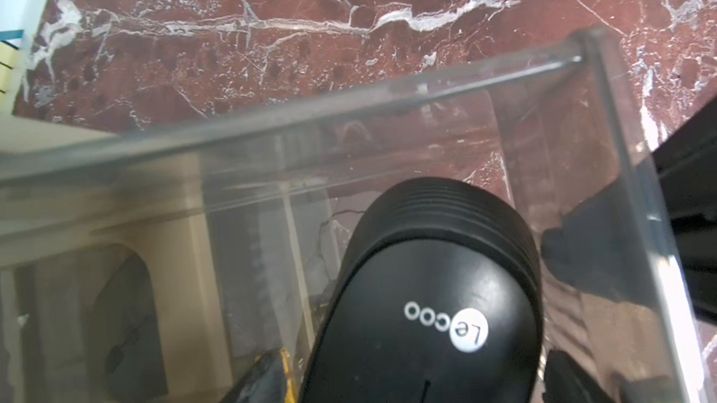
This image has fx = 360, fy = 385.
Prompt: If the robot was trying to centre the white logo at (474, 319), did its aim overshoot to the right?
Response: no

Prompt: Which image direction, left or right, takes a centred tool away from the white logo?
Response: left

